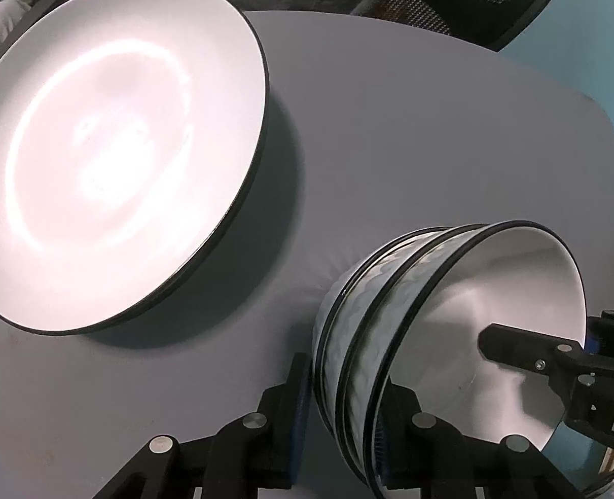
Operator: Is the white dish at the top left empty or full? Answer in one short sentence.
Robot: The white dish at the top left is empty.
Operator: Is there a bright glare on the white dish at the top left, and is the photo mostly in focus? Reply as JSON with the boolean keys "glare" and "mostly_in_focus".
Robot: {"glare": true, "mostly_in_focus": true}
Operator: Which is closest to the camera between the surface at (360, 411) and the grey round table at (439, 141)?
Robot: surface at (360, 411)
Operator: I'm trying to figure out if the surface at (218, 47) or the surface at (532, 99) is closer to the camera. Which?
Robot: surface at (218, 47)
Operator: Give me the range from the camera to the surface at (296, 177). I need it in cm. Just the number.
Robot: 15.9
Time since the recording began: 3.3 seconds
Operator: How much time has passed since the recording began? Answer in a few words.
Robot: 3.3 seconds
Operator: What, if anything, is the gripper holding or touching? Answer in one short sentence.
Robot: The gripper is holding a stack of white bowls with dark rims.
